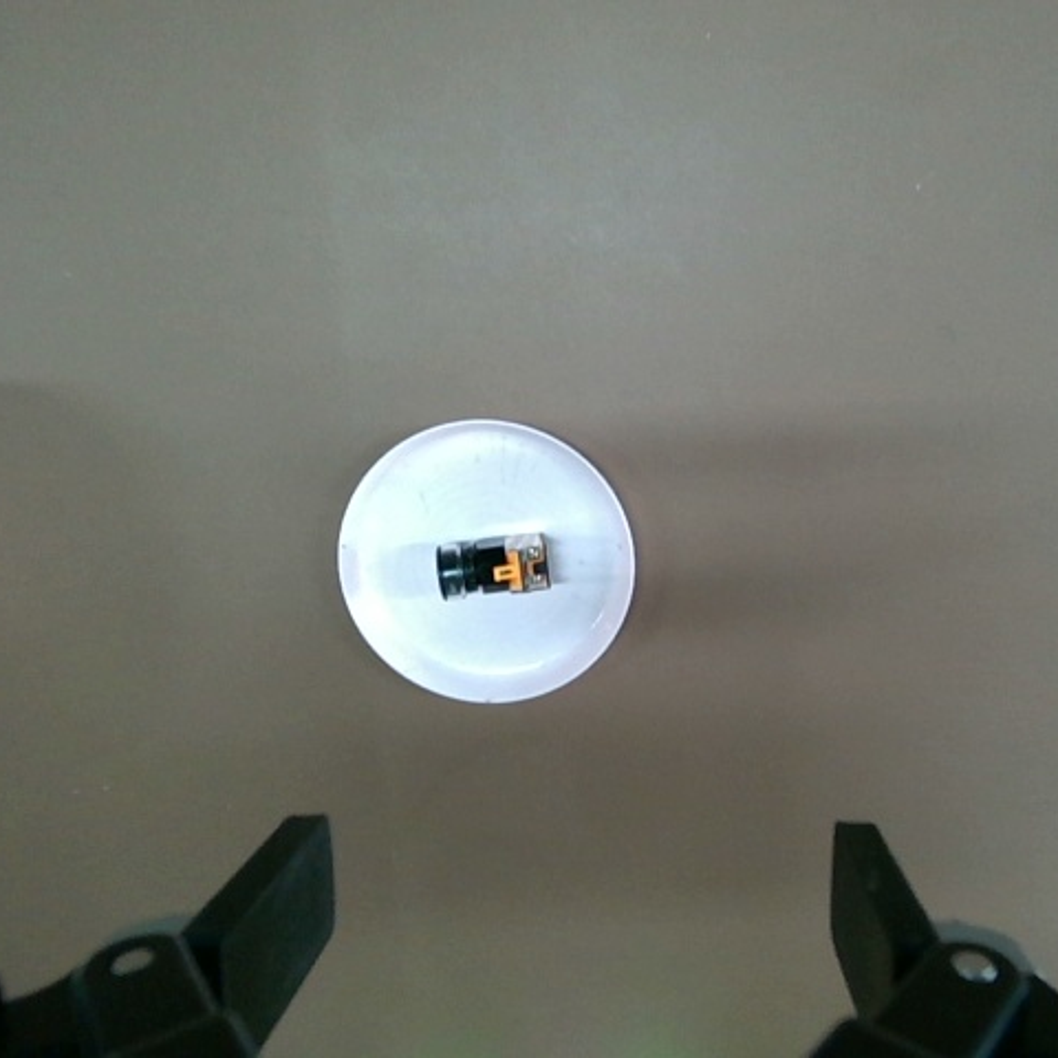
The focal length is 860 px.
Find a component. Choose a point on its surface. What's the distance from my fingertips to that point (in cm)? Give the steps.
Where the fingertips would meet: at (590, 843), depth ≈ 16.4 cm
Component: at (501, 563), depth ≈ 51.7 cm
Forward = object depth - fingertip depth = 51.7 - 16.4 = 35.3 cm
Right of the fingertips ≈ -7.7 cm
Down from the fingertips ≈ -4.2 cm
Total distance = sqrt(forward^2 + right^2 + down^2) = sqrt(35.3^2 + (-7.7)^2 + (-4.2)^2) = 36.4 cm
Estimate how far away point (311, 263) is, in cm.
50.4
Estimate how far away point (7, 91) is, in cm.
47.6
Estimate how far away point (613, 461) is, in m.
0.541
